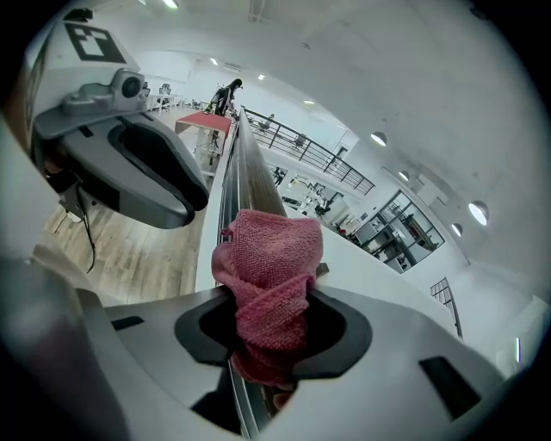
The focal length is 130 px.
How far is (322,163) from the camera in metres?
5.48

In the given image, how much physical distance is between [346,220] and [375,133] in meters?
6.05

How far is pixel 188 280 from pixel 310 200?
743.8 centimetres

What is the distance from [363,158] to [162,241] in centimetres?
749.5

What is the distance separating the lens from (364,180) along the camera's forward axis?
20.413ft

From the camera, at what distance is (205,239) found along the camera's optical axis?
1150 mm

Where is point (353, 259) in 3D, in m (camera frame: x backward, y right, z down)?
(-1.526, 1.062, 0.555)

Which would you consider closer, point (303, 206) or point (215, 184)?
point (215, 184)

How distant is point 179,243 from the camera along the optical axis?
1.09 meters

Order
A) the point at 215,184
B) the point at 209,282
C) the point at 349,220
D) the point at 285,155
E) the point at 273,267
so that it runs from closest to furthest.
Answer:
the point at 273,267 < the point at 209,282 < the point at 215,184 < the point at 285,155 < the point at 349,220

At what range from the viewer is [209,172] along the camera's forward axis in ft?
6.39

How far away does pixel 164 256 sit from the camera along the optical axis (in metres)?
0.94

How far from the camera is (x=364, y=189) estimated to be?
22.261 ft

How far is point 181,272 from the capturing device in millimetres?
932

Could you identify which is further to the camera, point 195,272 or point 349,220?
point 349,220

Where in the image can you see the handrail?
(250,163)

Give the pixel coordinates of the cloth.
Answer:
(271, 258)

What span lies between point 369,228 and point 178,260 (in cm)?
886.2

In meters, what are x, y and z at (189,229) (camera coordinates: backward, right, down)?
(-1.243, -0.868, 0.126)
